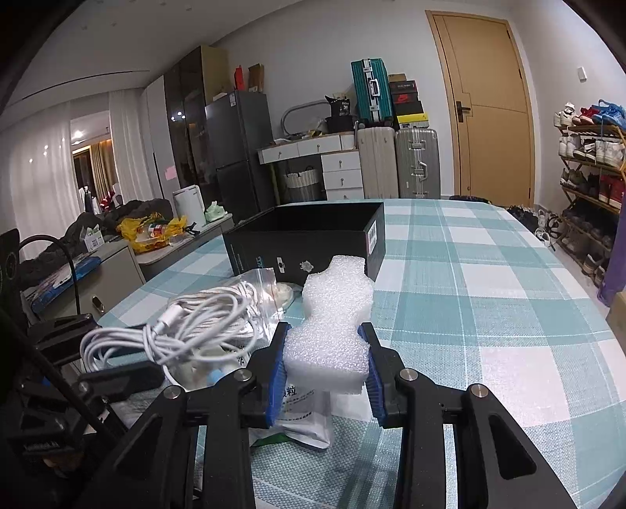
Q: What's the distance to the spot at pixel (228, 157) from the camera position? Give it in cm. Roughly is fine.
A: 216
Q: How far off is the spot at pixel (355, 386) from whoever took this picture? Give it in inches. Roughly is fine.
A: 4
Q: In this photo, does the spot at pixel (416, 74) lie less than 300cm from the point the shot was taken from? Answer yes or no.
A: yes
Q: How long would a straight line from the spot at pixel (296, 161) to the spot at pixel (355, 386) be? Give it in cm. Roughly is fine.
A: 266
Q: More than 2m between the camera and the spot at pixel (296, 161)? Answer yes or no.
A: yes
